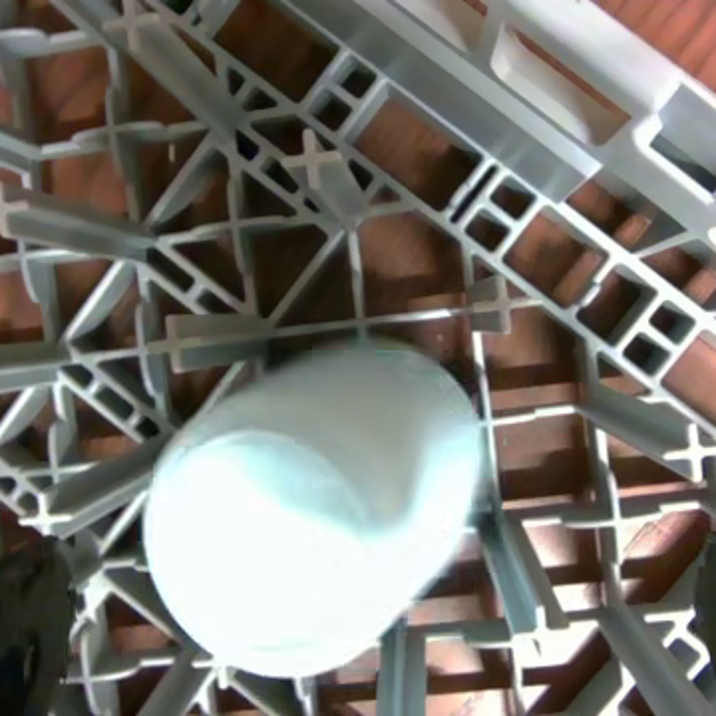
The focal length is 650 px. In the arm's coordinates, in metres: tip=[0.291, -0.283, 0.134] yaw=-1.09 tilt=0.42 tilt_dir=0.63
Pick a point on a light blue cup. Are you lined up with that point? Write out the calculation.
Light blue cup: pixel (317, 506)
Going straight down, the gripper lands at: (378, 537)
Error right in the picture ≈ -0.012 m
Error up in the picture ≈ 0.006 m
Picture right, in the arm's axes = (cos(yaw), sin(yaw)) = (cos(-1.09), sin(-1.09)) = (0.462, -0.887)
Picture up, in the arm's axes = (-sin(yaw), cos(yaw)) = (0.887, 0.462)
Move = error right * picture right + error up * picture up = -0.012 * (0.462, -0.887) + 0.006 * (0.887, 0.462) = (0.000, 0.013) m
Target = tip + move = (0.291, -0.283) + (0.000, 0.013) = (0.291, -0.270) m
Distance to move = sqrt(0.000^2 + 0.013^2) = 0.013 m
Lined up (within 0.02 m)? 0.013 < 0.02, so yes
